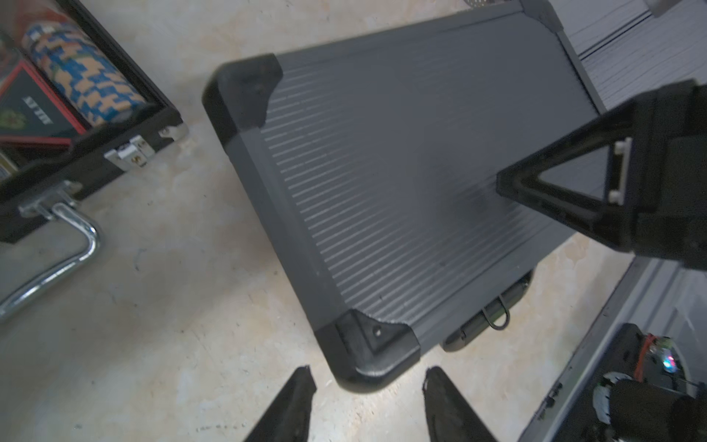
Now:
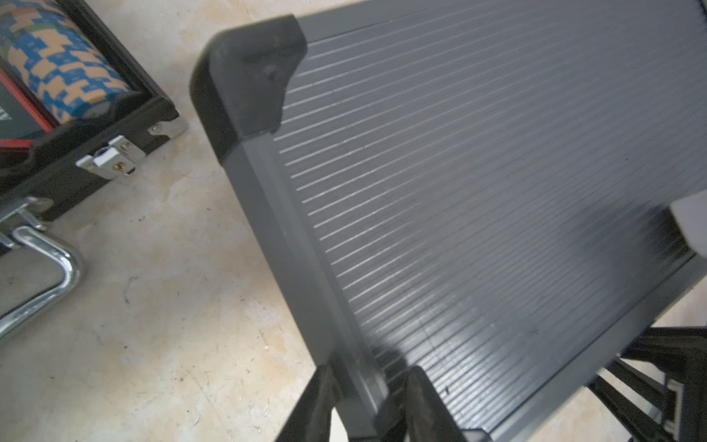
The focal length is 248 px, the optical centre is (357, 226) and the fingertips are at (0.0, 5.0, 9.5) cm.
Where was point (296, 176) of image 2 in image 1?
[276, 155]
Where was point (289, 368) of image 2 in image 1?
[272, 323]
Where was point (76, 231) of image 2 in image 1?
[95, 212]
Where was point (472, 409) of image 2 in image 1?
[400, 311]
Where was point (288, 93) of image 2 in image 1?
[270, 102]
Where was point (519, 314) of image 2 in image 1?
[432, 252]
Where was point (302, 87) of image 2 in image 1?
[280, 99]
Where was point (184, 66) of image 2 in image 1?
[186, 84]
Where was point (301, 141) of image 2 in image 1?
[279, 133]
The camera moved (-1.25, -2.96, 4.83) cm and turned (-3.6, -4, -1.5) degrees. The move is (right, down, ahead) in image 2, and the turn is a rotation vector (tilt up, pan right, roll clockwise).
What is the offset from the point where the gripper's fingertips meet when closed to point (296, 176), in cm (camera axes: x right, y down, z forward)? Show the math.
Match in image 1: (276, 155)
Lens distortion: small, but non-square pixels can throw off triangulation
Depth ≈ 9.0 cm
Right of the camera = (x - centre x) · depth / focal length = (296 - 357) · 9.0 / 248 = -2.2 cm
Down from the camera = (y - centre y) · depth / focal length = (176 - 226) · 9.0 / 248 = -1.8 cm
Offset = (right, down, depth) - fingertips = (-2.2, -1.8, 9.0) - (0.0, 5.0, 9.5) = (-2.2, -6.8, -0.5) cm
Is that point where the fingertips would close? no
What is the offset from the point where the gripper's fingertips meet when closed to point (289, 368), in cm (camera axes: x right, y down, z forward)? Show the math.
Match in image 1: (272, 323)
Lens distortion: small
Without the rotation = (272, 323) rotated by (3.6, 4, 1.5) degrees = (290, 302)
Parallax in y = 302 - 368 = -66 px
Pixels from centre = 302 - 226 = 76 px
Depth = (focal length · move down - pixels from centre · move ahead) / parallax = (248 · (-2.96) - 76 · 4.83) / (-66) = (-734.08 - 367.08) / (-66) = -1101.16 / (-66) = 16.7 cm
Right of the camera ≈ -4.6 cm
Down from the camera ≈ 9.0 cm
Offset = (right, down, depth) - fingertips = (-4.6, 9.0, 16.7) - (0.0, 5.0, 9.5) = (-4.6, 4.0, 7.2) cm
Is that point where the fingertips would close? no
